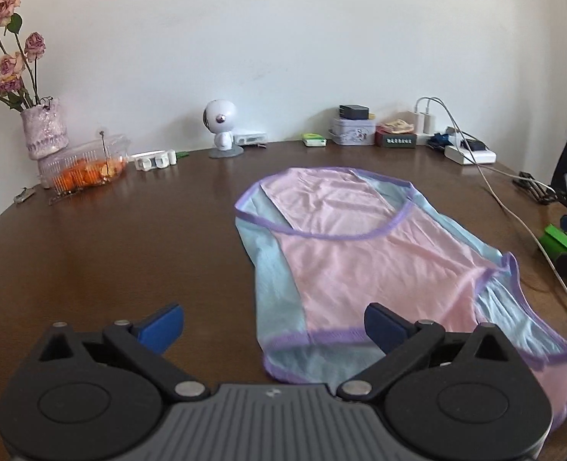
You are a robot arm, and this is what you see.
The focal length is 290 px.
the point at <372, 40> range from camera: 61.4 centimetres.
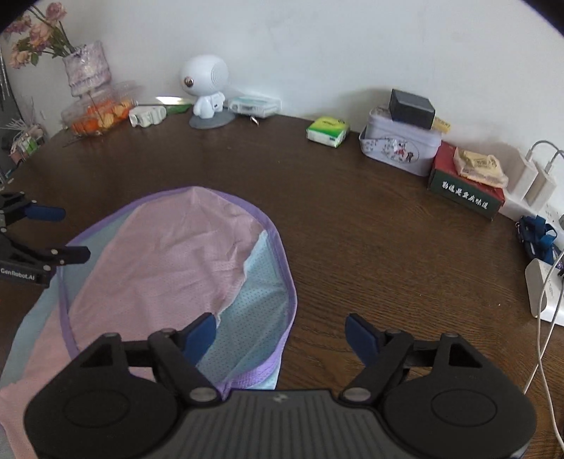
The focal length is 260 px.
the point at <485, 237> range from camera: 24.8 centimetres.
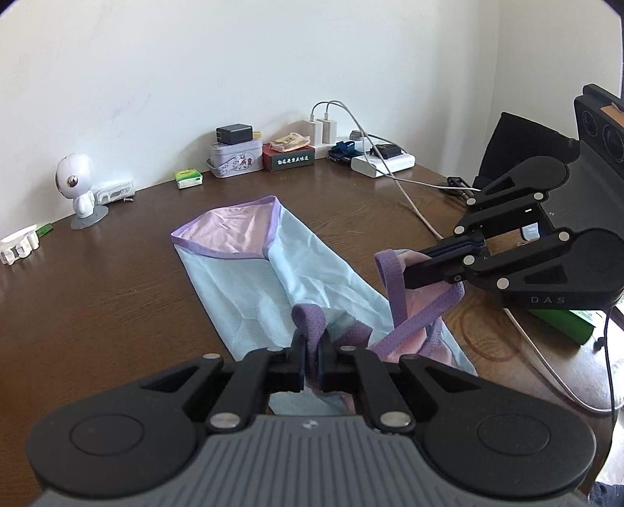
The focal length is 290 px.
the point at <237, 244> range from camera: 36.1 centimetres.
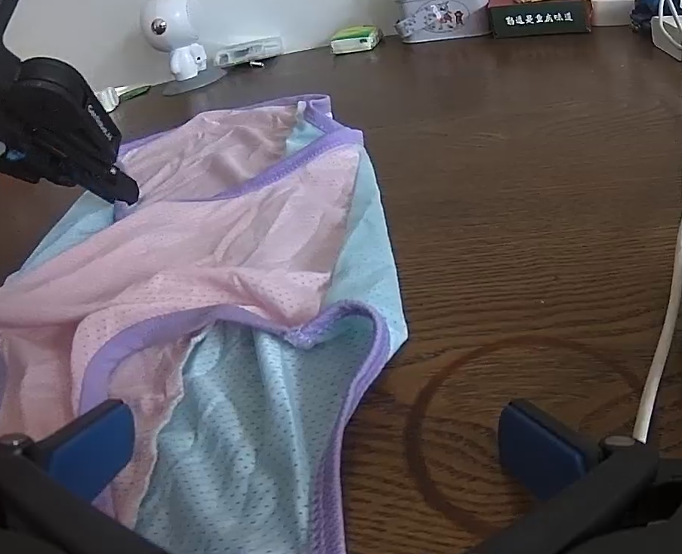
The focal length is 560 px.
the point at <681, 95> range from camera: 32.9 centimetres.
